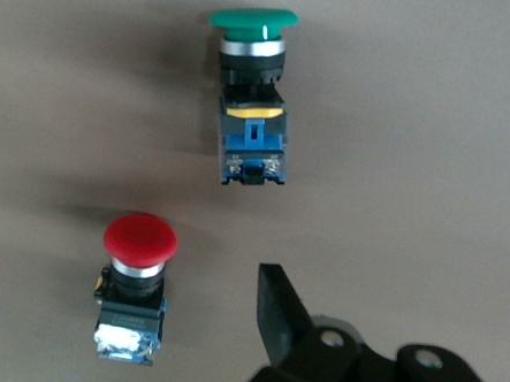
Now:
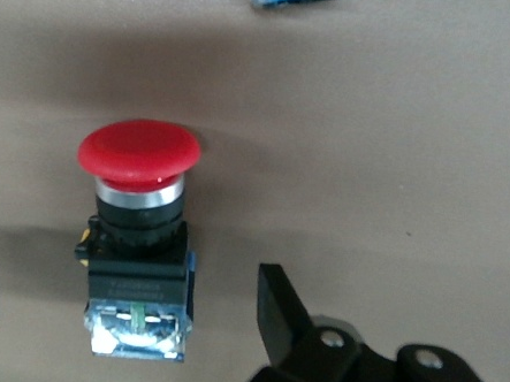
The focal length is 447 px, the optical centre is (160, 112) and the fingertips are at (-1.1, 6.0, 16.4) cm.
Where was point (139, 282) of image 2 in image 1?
[131, 317]
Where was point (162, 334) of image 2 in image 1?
[142, 348]
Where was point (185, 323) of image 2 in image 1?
[156, 343]
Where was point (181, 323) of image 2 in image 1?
[153, 343]
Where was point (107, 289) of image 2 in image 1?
[111, 319]
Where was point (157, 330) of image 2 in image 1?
[138, 346]
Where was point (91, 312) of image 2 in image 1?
[99, 331]
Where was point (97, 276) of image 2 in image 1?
[106, 311]
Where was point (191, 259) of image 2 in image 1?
[164, 304]
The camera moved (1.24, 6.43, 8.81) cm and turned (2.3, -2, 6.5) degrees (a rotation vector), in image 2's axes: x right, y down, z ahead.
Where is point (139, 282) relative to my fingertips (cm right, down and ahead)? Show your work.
Match in image 1: (131, 317)
Lens distortion: small
With the camera's turn undone = (131, 317) rotated by (-2.3, 2, -6.5) degrees = (171, 340)
Shift in y = 340 - 282 = 58 px
Pixels from centre = 340 - 112 = 228 px
Depth = (focal length · move down - pixels from centre · move ahead) / shift = (447 · 6.43 - 228 · 8.81) / 58 = (2874.21 - 2008.68) / 58 = 865.53 / 58 = 14.9 cm
Right of the camera = (x - centre x) · depth / focal length = (139 - 160) · 14.9 / 447 = -0.7 cm
Down from the camera = (y - centre y) · depth / focal length = (282 - 112) · 14.9 / 447 = 5.7 cm
From the fingertips = (right, down, depth) - fingertips = (-0.7, 5.7, 14.9) - (-1.1, 6.0, 16.4) = (0.4, -0.3, -1.5) cm
Between the fingers? yes
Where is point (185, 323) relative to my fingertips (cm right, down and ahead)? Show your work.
Match in image 1: (156, 343)
Lens distortion: small
With the camera's turn undone = (156, 343) rotated by (-2.3, 2, -6.5) degrees = (199, 365)
Shift in y = 365 - 323 = 42 px
Pixels from centre = 365 - 112 = 253 px
Depth = (focal length · move down - pixels from centre · move ahead) / shift = (447 · 6.43 - 253 · 8.81) / 42 = (2874.21 - 2228.93) / 42 = 645.28 / 42 = 15.4 cm
Right of the camera = (x - centre x) · depth / focal length = (185 - 160) · 15.4 / 447 = 0.9 cm
Down from the camera = (y - centre y) · depth / focal length = (323 - 112) · 15.4 / 447 = 7.3 cm
From the fingertips = (right, down, depth) - fingertips = (0.9, 7.3, 15.4) - (-1.1, 6.0, 16.4) = (2.0, 1.3, -1.0) cm
Between the fingers? maybe
